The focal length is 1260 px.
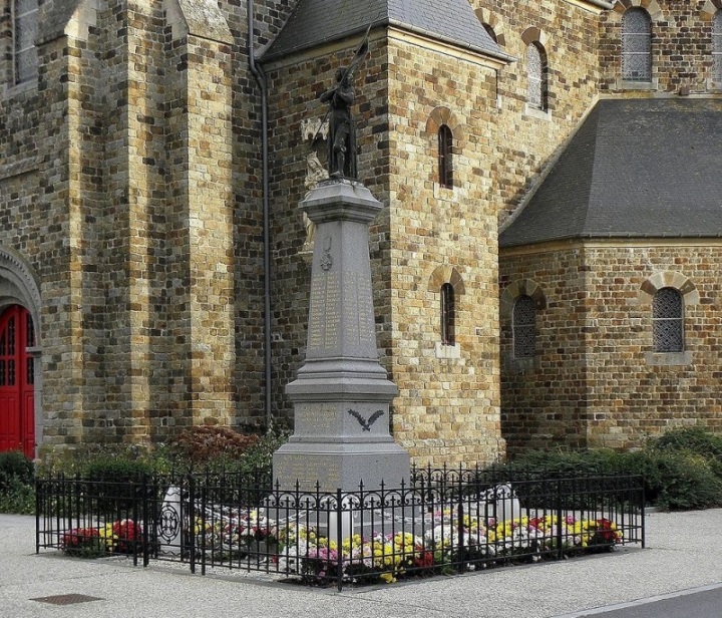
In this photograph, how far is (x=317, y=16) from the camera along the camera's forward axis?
2355 centimetres

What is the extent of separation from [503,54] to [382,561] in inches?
550

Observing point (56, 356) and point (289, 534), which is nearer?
point (289, 534)

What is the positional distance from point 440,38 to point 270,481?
956 cm

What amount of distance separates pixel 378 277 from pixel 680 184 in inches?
318

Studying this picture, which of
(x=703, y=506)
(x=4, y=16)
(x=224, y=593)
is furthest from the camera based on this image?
(x=4, y=16)

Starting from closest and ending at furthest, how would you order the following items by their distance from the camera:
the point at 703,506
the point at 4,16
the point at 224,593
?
the point at 224,593 < the point at 703,506 < the point at 4,16

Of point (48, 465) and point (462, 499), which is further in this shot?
point (48, 465)

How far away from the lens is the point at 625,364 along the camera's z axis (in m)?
24.6

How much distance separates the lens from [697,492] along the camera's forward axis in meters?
20.0

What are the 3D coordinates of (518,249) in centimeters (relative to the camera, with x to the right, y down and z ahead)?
(317, -120, 2538)

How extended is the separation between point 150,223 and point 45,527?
7.75 meters

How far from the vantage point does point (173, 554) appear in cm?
1381

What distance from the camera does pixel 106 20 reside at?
885 inches

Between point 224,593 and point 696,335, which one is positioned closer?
point 224,593

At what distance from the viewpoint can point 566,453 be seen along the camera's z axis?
73.4 ft

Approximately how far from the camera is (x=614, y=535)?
14375 millimetres

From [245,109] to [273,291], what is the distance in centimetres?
340

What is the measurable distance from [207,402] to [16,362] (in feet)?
15.8

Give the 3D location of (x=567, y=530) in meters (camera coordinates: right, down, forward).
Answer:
(2.29, 2.45, 14.01)

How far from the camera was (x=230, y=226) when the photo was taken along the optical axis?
22.8 meters

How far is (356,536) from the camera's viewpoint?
1235 centimetres

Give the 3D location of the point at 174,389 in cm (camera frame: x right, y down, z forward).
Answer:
(-324, 141, 2202)
